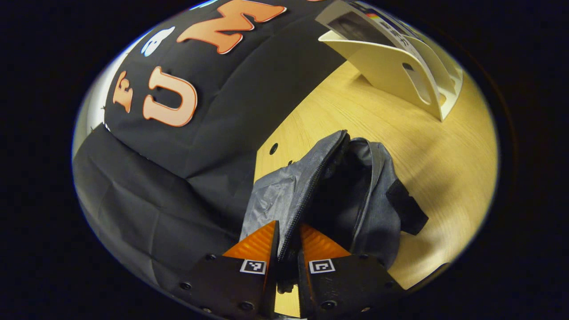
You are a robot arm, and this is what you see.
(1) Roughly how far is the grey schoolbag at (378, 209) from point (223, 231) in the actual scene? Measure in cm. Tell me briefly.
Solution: The grey schoolbag at (378, 209) and point (223, 231) sit about 80.8 cm from each other.
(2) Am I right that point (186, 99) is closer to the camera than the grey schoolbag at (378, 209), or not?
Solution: No.
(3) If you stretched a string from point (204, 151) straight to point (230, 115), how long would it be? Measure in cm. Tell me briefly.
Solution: Straight-line distance, point (204, 151) to point (230, 115): 28.8 cm.
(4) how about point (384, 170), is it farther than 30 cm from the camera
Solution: No.
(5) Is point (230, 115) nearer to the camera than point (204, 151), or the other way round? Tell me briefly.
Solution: Of the two, point (204, 151) and point (230, 115), the one nearest the camera is point (230, 115).
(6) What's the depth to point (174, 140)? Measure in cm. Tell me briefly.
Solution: Seen from the camera, point (174, 140) lies at a depth of 60.5 cm.
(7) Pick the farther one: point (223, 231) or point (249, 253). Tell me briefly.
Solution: When point (223, 231) and point (249, 253) are compared by camera distance, the farther is point (223, 231).
